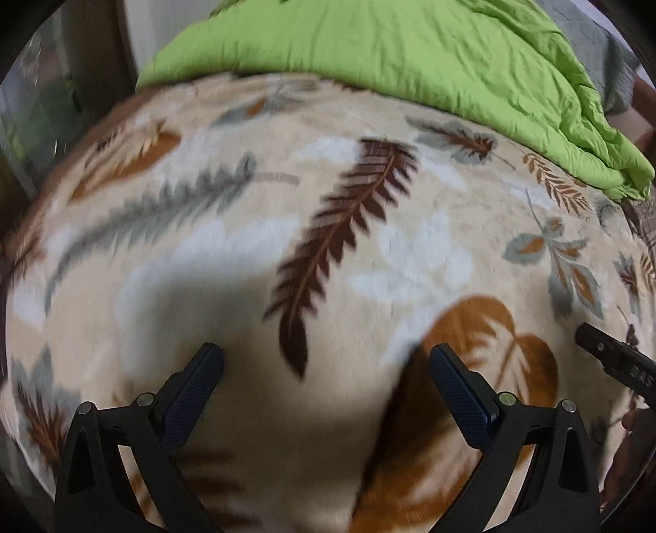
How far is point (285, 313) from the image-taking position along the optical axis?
0.446 ft

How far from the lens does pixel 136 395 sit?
98mm

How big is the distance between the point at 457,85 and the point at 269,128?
0.352 meters

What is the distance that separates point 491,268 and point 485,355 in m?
0.076

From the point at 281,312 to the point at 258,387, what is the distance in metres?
0.043

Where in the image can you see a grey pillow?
[606,61]

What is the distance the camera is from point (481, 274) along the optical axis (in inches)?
6.44

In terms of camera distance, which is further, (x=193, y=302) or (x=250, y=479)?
(x=193, y=302)

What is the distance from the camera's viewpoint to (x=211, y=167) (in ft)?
0.656

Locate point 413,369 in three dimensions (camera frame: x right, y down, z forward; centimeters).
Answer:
(4.6, 5.1, 12.2)

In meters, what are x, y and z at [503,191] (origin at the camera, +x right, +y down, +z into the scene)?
(0.204, -0.094, 0.228)

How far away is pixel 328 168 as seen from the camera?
0.677 feet

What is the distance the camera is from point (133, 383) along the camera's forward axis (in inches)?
4.01

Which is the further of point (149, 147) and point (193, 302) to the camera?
point (149, 147)

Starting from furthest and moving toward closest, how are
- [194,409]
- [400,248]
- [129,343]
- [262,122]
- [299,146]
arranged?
[262,122]
[299,146]
[400,248]
[129,343]
[194,409]

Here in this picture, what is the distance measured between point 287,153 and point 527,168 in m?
0.360

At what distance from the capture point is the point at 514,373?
0.388ft

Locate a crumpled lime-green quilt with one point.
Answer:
(410, 49)

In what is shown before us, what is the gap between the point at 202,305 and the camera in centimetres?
13.3
